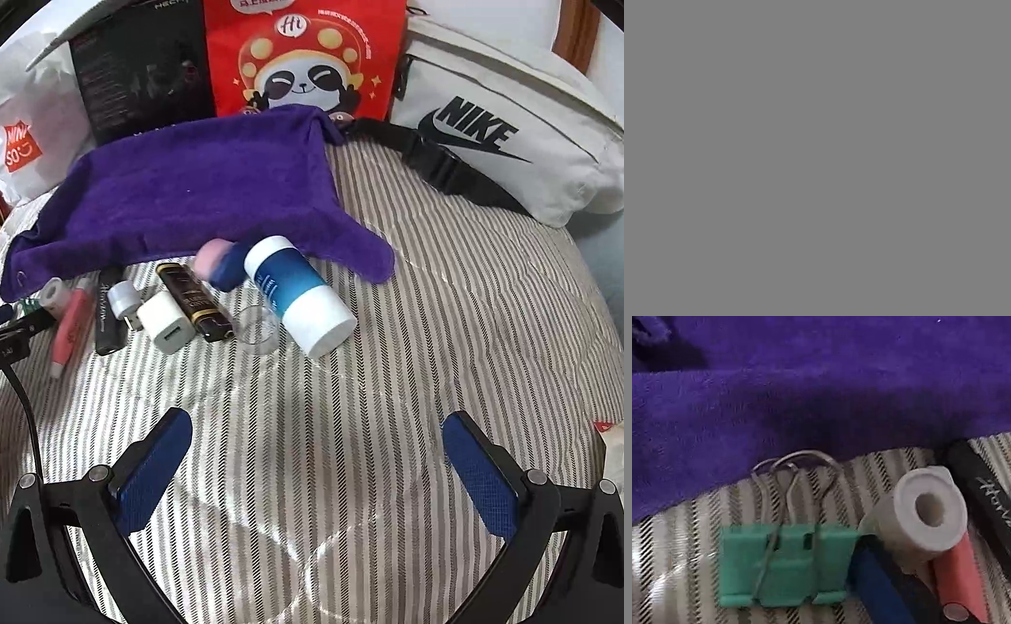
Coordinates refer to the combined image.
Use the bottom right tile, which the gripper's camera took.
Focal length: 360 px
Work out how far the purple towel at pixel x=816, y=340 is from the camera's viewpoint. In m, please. 0.176 meters, roughly.
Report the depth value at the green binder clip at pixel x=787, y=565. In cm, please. Depth: 10.5 centimeters.
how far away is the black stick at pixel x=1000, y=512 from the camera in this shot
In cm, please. Estimated at 14.2 centimeters.
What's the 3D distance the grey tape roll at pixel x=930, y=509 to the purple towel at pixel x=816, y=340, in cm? Roughly 10.6 centimeters in a straight line.
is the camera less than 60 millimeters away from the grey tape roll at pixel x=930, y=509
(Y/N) N
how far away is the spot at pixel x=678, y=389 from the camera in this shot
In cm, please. It's about 10.0 centimeters away.
